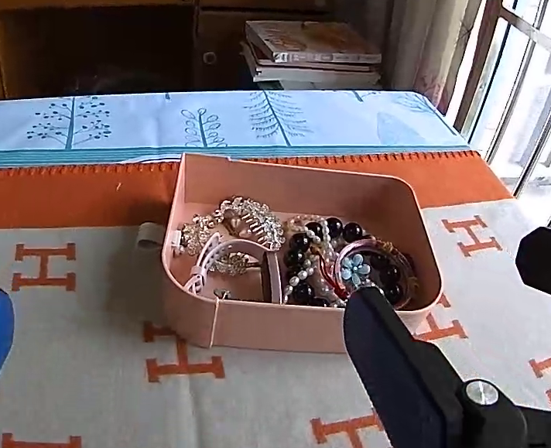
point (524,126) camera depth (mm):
907
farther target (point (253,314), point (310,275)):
point (310,275)
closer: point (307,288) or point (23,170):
point (307,288)
